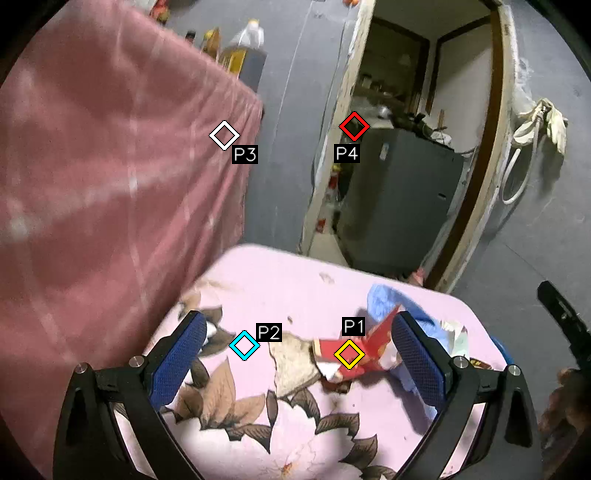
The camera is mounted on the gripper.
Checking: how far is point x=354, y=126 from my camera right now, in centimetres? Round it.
The camera is 163 cm from point x=354, y=126.
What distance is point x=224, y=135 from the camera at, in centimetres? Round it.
Point x=224, y=135 sits about 31 cm away.
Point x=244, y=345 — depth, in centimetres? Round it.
19 cm or so.
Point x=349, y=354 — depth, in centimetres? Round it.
I'd estimate 17 cm.
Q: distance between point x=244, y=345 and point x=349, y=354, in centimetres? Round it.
About 9 cm, straight-line.
